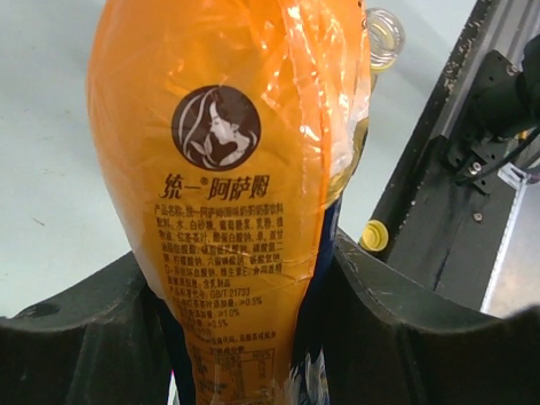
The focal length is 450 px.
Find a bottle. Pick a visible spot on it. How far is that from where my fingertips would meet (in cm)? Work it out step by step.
Where the fingertips would meet: at (250, 224), depth ~ 14.9 cm
Bottle: at (230, 79), depth ~ 7.2 cm
Forward = object depth - fingertip depth = 7.2 - 14.9 = -7.7 cm
Right of the fingertips ~ -0.2 cm
Down from the fingertips ~ -3.2 cm
Total distance = sqrt(forward**2 + right**2 + down**2) = sqrt((-7.7)**2 + (-0.2)**2 + (-3.2)**2) = 8.3 cm
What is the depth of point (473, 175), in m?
0.49
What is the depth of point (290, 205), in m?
0.08
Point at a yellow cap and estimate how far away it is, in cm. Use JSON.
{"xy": [374, 239], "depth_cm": 44.5}
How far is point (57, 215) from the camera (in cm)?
34.2
